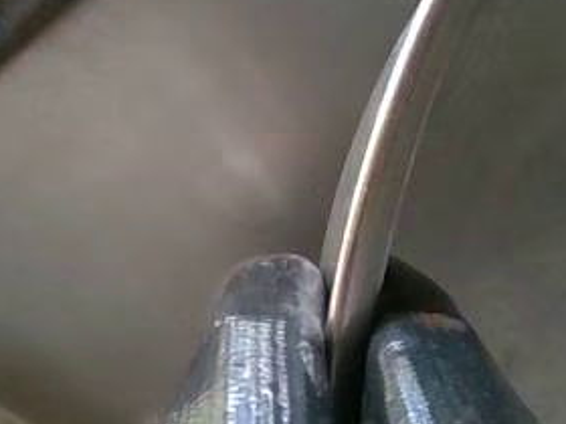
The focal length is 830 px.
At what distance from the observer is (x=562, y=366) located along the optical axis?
155mm

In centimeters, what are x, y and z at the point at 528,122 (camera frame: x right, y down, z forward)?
(4.2, -1.5, 13.9)

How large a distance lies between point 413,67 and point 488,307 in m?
0.072

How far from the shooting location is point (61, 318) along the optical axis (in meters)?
0.435

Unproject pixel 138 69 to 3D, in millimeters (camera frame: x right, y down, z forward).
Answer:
(-67, -66, 375)

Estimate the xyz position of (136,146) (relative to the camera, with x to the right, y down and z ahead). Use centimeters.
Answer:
(-7.2, -3.2, 39.4)

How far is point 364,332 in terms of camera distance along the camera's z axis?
0.079 metres

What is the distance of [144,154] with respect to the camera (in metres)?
0.398

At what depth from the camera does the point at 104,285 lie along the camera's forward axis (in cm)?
43.0

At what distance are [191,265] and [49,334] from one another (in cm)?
8.7

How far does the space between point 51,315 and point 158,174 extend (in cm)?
10.2

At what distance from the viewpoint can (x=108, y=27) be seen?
362 millimetres

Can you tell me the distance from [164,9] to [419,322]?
313 millimetres

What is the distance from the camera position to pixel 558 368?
15.4 centimetres

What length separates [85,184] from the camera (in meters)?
0.398

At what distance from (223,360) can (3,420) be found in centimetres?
38.9

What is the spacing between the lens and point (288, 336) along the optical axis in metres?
0.072
